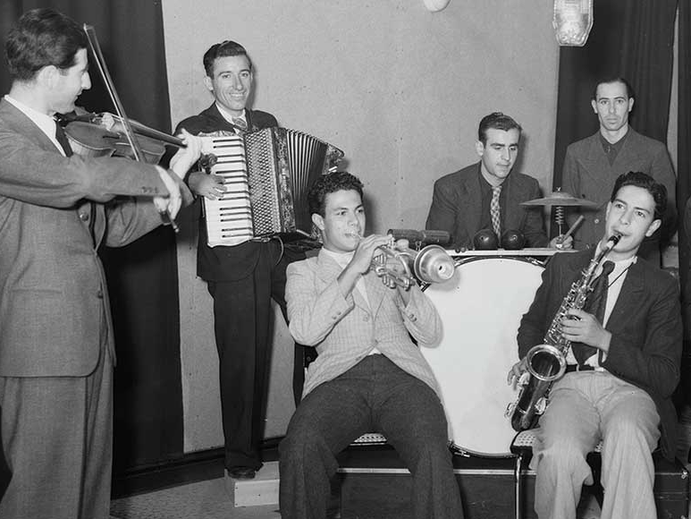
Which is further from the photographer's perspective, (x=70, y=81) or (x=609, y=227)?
(x=609, y=227)

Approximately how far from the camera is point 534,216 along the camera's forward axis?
521 cm

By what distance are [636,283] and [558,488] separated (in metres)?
0.74

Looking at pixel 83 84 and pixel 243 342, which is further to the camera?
pixel 243 342

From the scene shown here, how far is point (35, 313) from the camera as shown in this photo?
2758 mm

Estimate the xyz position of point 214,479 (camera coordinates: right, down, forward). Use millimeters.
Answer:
(-570, 959, 4914)

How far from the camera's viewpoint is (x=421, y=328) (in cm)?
368

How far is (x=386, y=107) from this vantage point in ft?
19.0

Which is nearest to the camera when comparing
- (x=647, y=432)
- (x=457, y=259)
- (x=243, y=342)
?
(x=647, y=432)

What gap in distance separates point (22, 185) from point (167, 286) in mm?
2170

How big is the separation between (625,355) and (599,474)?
62cm

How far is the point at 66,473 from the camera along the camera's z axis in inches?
111

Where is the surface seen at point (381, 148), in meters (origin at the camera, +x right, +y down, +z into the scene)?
(0.18, -0.57, 5.80)

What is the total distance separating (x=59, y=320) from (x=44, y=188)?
32 centimetres

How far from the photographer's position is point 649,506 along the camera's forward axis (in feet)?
10.3

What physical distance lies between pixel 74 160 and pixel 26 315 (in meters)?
0.39

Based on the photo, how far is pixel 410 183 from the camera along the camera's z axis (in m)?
5.96

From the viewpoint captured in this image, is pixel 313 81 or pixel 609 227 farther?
pixel 313 81

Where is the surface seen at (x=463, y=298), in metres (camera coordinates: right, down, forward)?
(0.41, 0.14, 3.94)

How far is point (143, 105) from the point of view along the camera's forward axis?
4743 mm

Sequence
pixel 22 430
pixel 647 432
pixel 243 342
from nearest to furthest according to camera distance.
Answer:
pixel 22 430
pixel 647 432
pixel 243 342

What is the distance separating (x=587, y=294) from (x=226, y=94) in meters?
1.81

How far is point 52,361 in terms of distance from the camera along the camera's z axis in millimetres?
2757
